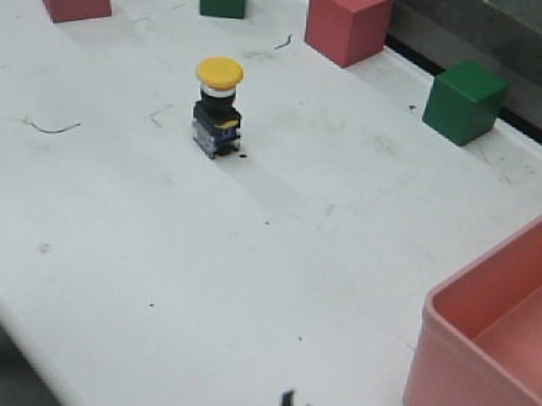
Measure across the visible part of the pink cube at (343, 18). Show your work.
Physical size ≈ 8.2 cm
Endpoints: (308, 14), (388, 24)
Size in pixels = √((388 - 308)² + (24 - 14)²) = 81 px
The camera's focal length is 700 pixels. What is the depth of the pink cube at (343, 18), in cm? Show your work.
Depth = focal length × physical size / size in pixels = 700 × 8.2 / 81 = 70.9 cm
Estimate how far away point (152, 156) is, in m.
0.60
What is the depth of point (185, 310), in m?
0.50
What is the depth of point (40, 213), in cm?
54.5
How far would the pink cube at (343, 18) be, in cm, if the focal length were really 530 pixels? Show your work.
Depth = focal length × physical size / size in pixels = 530 × 8.2 / 81 = 53.7 cm
